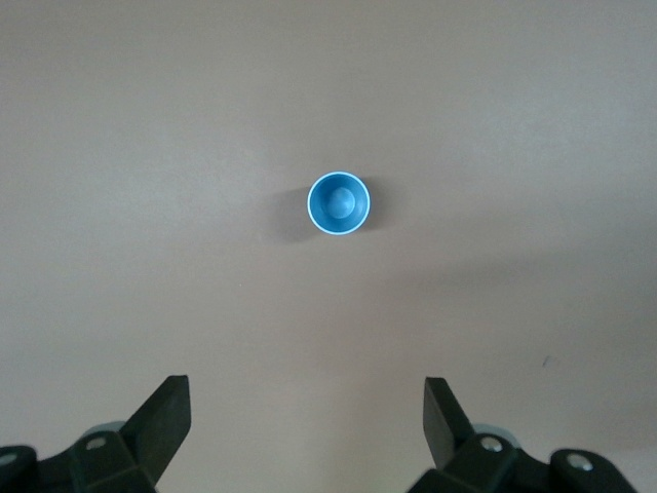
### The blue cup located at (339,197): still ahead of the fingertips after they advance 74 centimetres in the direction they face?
nope

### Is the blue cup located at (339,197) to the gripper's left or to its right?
right

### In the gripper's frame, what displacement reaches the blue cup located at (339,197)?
right 2.1 centimetres, up 10.3 centimetres and forward 43.0 centimetres

